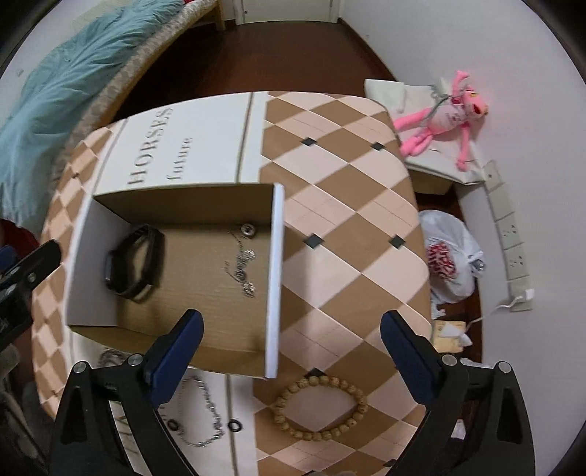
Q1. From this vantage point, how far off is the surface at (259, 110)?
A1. 0.252m

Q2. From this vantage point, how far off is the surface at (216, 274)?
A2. 0.192m

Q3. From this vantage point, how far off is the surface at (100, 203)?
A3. 0.150m

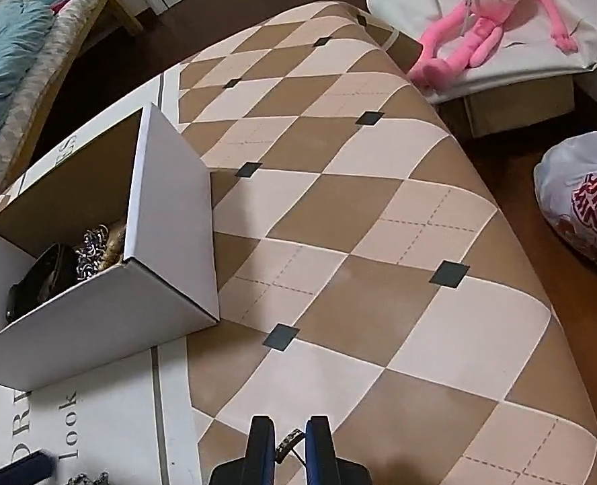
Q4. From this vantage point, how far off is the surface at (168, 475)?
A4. 0.173m

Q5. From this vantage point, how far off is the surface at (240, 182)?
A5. 0.261m

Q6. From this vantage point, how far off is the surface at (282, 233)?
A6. 0.225m

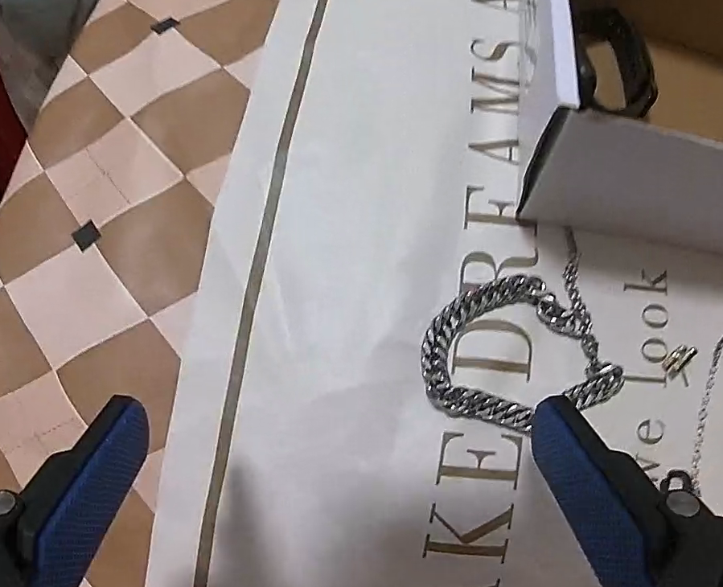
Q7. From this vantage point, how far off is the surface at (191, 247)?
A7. 0.182m

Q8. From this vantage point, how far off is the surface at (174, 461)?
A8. 0.161m

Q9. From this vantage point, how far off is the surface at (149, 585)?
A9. 0.148m

